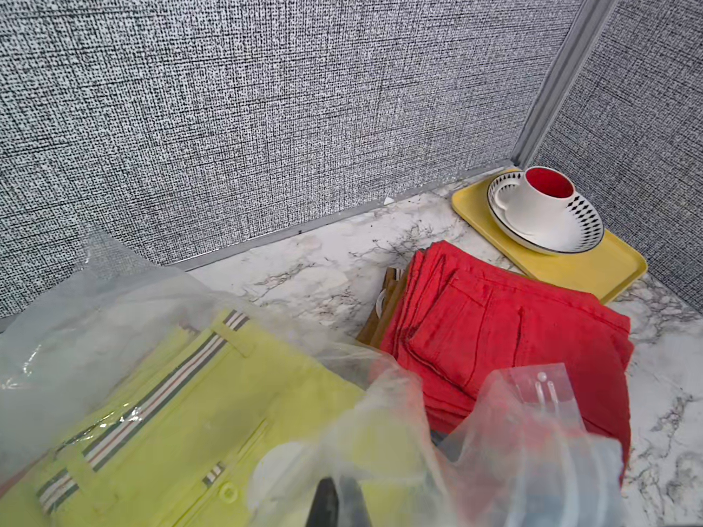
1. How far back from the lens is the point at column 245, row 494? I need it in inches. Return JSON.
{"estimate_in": 11}
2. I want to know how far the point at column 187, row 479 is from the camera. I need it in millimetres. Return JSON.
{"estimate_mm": 275}
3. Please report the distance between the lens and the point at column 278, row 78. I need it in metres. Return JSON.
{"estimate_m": 0.48}
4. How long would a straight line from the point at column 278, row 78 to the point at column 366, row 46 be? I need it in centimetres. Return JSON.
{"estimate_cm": 13}
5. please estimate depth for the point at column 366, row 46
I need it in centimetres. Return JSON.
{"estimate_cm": 52}
